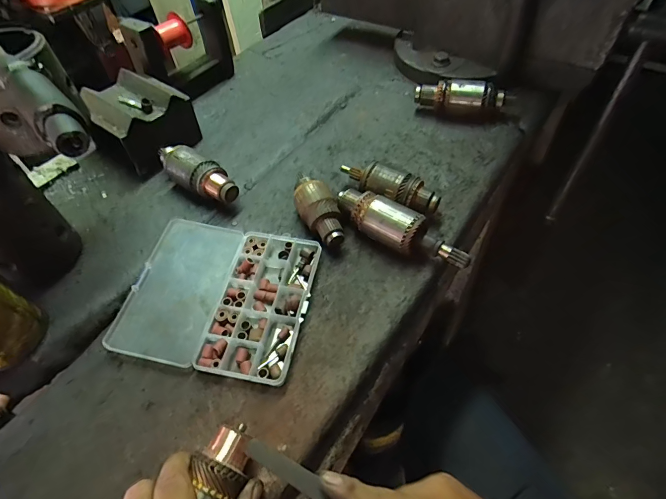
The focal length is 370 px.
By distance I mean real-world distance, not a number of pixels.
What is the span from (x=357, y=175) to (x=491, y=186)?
19.6 cm

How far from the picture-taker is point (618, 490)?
0.960 meters

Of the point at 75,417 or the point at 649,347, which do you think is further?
the point at 649,347

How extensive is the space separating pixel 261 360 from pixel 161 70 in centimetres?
48.4

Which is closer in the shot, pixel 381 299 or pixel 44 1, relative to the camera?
pixel 381 299

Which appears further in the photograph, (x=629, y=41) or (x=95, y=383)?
(x=629, y=41)

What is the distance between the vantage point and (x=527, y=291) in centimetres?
155.2

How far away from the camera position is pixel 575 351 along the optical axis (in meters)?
1.356

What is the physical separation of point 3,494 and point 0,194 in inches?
10.92

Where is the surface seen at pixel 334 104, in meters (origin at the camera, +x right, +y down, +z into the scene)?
(0.003, -0.255, 0.656)

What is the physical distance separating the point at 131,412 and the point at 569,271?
4.767 ft

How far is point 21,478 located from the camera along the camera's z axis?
0.332 meters

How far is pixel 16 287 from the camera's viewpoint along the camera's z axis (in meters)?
0.433

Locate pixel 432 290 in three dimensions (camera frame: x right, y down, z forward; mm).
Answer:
(122, 50, 455)

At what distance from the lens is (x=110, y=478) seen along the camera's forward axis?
13.05 inches

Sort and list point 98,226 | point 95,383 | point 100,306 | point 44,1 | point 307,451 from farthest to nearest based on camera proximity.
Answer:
point 44,1 > point 98,226 > point 100,306 > point 95,383 > point 307,451

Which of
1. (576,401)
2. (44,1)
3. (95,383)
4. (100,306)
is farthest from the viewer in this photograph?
(576,401)

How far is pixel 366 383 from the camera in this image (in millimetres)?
379

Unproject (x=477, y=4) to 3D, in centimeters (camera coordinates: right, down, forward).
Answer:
(22.7, -38.5, 58.6)

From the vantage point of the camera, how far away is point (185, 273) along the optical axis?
445mm

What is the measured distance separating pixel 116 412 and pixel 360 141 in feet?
1.568

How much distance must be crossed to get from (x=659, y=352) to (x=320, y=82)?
4.594ft

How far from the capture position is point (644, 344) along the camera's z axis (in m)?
1.258
